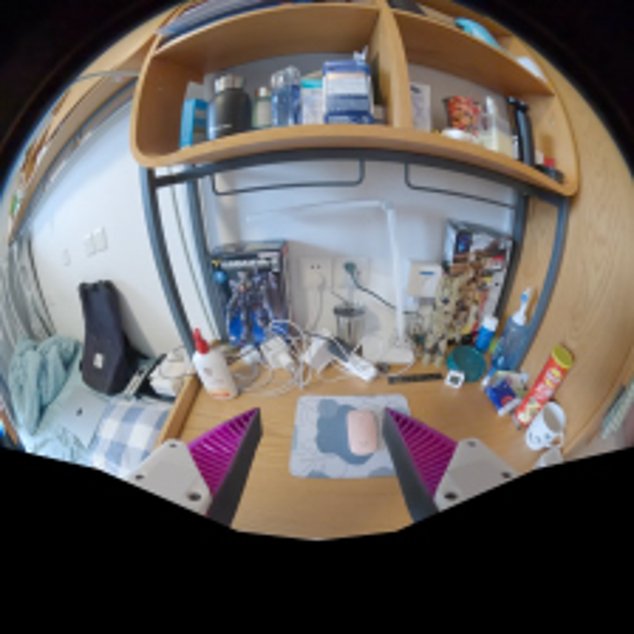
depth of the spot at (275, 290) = 624 mm
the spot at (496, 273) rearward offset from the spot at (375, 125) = 309 mm
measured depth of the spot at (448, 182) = 501 mm
